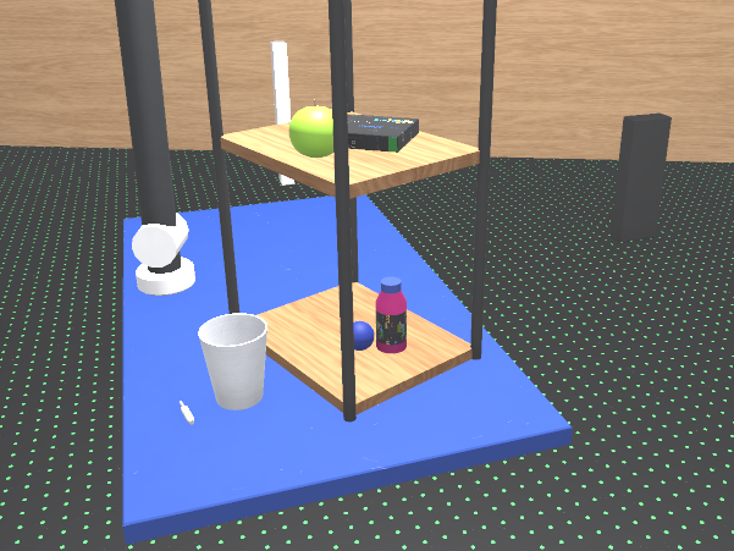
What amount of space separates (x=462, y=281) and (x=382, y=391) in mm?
1906

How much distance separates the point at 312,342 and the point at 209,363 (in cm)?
19.6

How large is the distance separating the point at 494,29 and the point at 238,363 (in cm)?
54.0

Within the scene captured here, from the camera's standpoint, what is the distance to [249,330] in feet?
3.55

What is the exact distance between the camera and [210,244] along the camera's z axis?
5.193 feet

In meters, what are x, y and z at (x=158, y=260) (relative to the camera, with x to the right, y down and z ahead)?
(-0.364, -0.026, 1.352)

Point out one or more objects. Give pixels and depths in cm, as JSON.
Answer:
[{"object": "bottle", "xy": [391, 317], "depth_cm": 111.8}, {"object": "cup", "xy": [236, 362], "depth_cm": 101.3}, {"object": "ball", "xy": [363, 335], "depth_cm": 112.9}]

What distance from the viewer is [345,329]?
966 mm

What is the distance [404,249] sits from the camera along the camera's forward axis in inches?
60.64

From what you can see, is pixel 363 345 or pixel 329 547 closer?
pixel 363 345

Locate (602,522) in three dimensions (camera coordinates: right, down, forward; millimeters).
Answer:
(541, 565, 1767)

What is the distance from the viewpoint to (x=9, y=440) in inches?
82.93

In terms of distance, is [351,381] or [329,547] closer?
[351,381]

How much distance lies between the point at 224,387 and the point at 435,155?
0.42 m

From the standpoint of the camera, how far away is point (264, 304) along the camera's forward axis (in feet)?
4.38

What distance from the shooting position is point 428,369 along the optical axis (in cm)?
110.3

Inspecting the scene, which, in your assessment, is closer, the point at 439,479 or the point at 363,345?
the point at 363,345

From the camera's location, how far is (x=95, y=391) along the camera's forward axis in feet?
7.57
